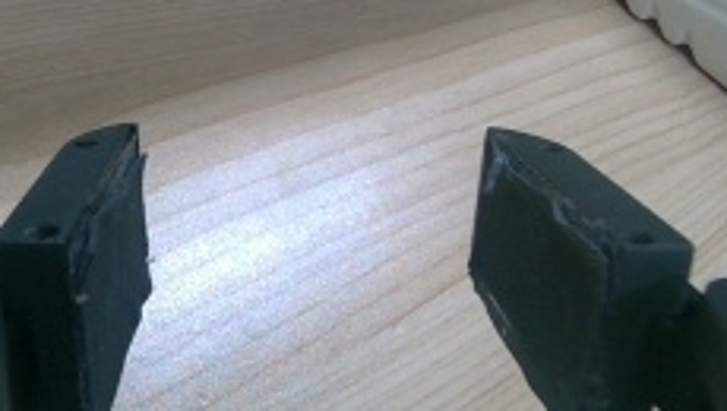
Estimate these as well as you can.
how about the spot at (399, 194), is it farther than 400 mm from the camera
Answer in JSON.
=> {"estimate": false}
How far does the spot at (532, 349) lie from the point of view of this shot in millimetres? Answer in JSON.
=> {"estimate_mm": 98}
distance from the spot at (532, 399) to the spot at (399, 194) in millimetres? Answer in JSON.
=> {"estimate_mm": 59}
Pick the farther one: the spot at (282, 333) or the spot at (134, 26). Answer in JSON.
=> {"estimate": "spot at (134, 26)"}
